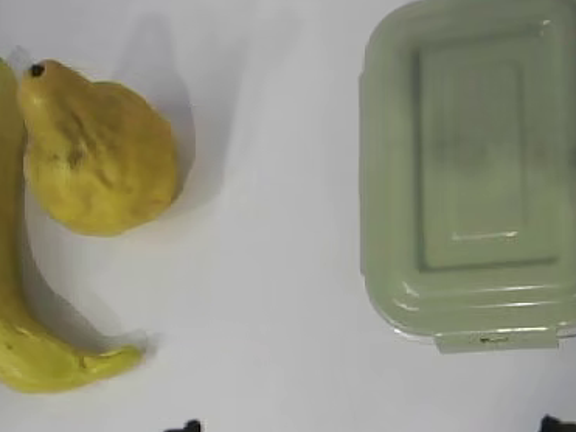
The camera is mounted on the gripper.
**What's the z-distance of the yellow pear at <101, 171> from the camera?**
35.1 cm

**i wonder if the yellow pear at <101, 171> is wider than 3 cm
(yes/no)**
yes

